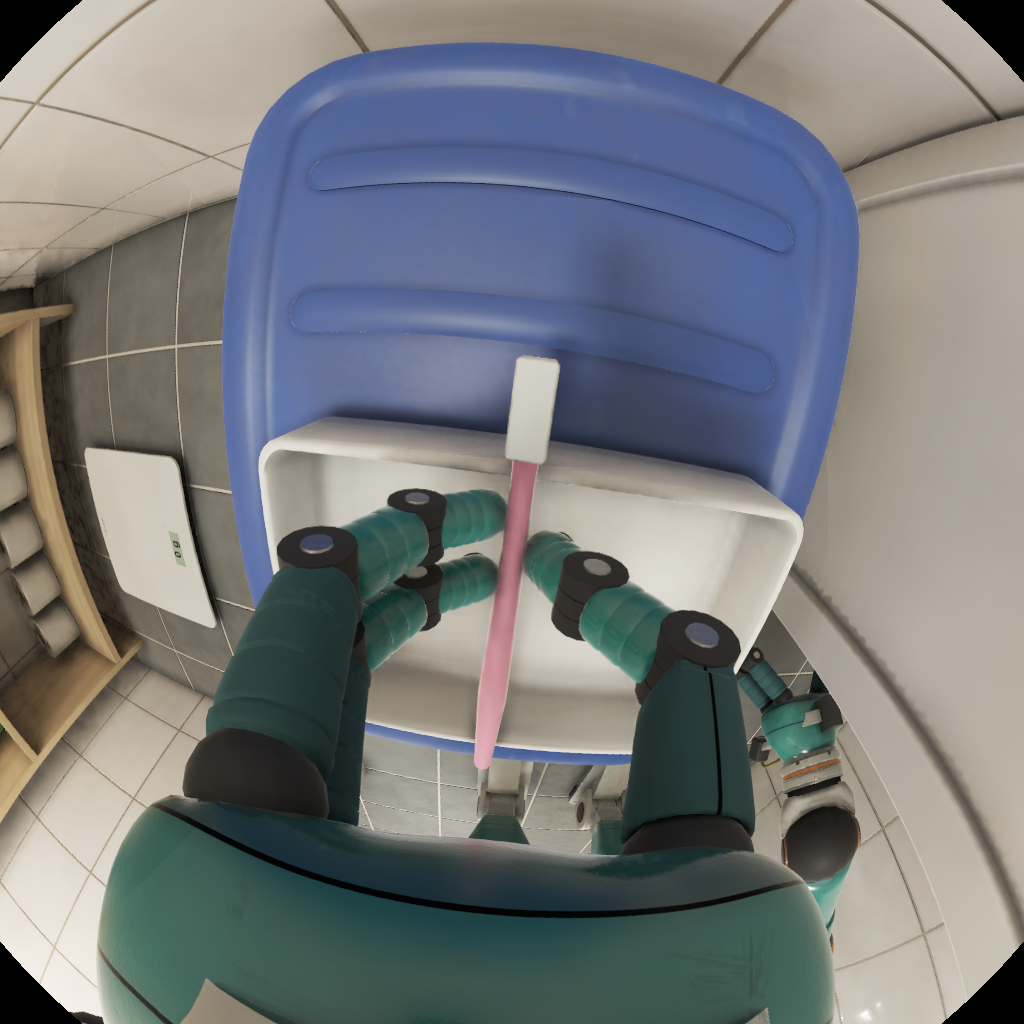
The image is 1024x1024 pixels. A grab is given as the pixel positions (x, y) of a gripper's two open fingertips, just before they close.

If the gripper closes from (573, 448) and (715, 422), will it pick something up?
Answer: No

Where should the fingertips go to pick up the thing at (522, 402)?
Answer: [[477, 391], [585, 407]]

